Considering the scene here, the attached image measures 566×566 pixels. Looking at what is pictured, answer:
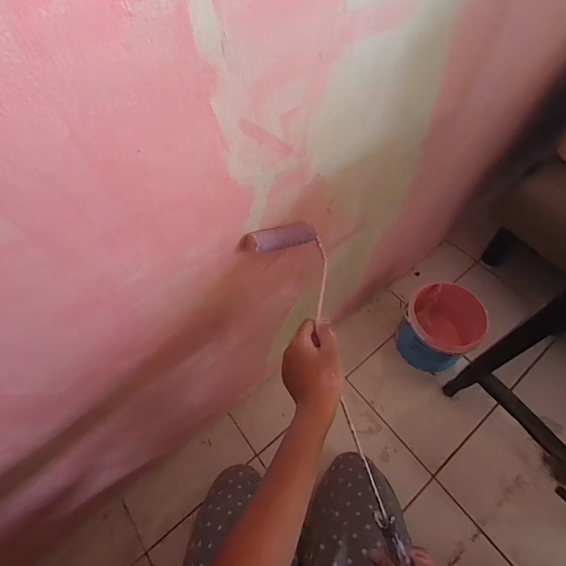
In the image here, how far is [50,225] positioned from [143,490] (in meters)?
0.792

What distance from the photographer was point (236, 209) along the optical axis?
0.396 meters

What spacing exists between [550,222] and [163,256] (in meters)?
1.260

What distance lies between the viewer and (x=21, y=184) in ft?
0.795

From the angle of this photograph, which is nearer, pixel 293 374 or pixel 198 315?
pixel 293 374

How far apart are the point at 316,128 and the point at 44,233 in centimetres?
29.0

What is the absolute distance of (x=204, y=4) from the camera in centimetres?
23.4

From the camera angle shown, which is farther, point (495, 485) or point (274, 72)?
point (495, 485)

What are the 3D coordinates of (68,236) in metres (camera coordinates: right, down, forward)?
(-0.177, -0.039, 0.287)

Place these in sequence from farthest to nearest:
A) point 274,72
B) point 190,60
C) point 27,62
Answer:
point 274,72 > point 190,60 > point 27,62

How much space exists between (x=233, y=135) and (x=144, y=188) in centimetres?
9.7

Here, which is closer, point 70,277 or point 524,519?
point 70,277

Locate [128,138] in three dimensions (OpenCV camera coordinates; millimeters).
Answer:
(-119, -113, 265)

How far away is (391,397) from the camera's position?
951 mm

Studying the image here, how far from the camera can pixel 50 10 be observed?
0.189m

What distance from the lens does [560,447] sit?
0.677 m

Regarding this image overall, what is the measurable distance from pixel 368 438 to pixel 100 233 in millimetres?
821

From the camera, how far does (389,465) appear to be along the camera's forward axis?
0.859 m

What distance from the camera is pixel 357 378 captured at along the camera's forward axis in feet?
3.158

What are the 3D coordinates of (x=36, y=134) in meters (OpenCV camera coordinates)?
(-0.161, -0.098, 0.225)

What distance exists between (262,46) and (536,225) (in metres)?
1.272

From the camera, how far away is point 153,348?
49.2 centimetres

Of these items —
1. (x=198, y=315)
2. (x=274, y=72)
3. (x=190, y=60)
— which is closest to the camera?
(x=190, y=60)
